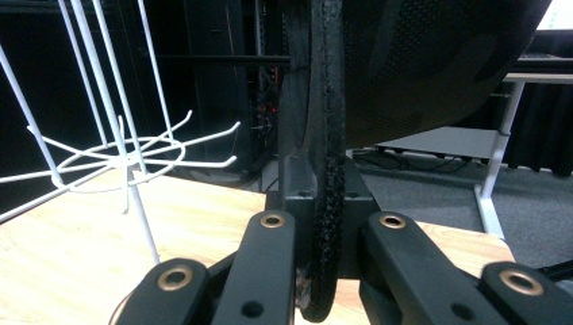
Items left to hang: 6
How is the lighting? The table is brightly lit, while much of the background is dark.
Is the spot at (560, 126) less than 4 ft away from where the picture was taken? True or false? false
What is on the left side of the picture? A white wire rack
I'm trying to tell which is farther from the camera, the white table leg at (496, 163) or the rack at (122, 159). white table leg
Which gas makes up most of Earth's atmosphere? Nitrogen
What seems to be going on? A gripper is handling a black, fabric-like item above a wooden table.
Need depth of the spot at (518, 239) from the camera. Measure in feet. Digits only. 4.3
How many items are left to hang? There are 6 items left to hang.
